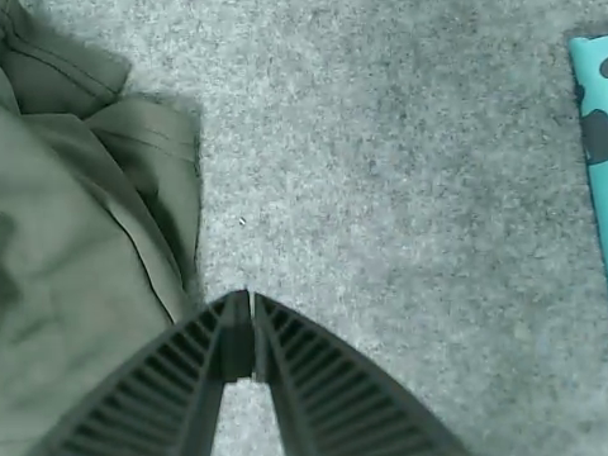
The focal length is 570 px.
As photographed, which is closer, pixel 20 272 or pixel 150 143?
pixel 20 272

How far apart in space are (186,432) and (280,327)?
0.036 m

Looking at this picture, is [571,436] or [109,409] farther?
[571,436]

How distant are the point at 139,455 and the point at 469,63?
0.744 feet

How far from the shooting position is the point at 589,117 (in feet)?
0.819

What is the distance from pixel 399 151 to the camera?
0.860 ft

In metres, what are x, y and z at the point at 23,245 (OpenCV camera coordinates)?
(-0.108, 0.007, 0.218)

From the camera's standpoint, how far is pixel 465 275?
0.267 metres

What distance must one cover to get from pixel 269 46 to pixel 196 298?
122mm

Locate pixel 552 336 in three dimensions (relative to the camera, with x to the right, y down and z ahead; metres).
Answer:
(0.114, 0.050, 0.270)

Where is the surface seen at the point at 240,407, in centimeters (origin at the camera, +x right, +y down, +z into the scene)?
(-3.0, 8.5, 27.3)

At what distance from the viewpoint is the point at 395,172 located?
263mm

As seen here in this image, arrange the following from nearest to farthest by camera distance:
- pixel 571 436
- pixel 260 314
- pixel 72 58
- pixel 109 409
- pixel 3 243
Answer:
pixel 109 409 → pixel 260 314 → pixel 3 243 → pixel 72 58 → pixel 571 436

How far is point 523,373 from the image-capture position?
10.69 inches

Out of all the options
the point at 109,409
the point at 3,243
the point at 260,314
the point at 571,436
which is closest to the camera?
the point at 109,409

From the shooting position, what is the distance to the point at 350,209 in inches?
10.42

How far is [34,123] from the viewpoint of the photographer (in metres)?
0.226

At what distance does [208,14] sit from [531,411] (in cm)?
23.6

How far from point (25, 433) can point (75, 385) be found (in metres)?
0.026

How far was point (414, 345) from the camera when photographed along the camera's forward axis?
0.271 m

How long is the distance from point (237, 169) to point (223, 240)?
34 millimetres

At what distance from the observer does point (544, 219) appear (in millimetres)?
265

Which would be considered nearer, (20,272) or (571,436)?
(20,272)
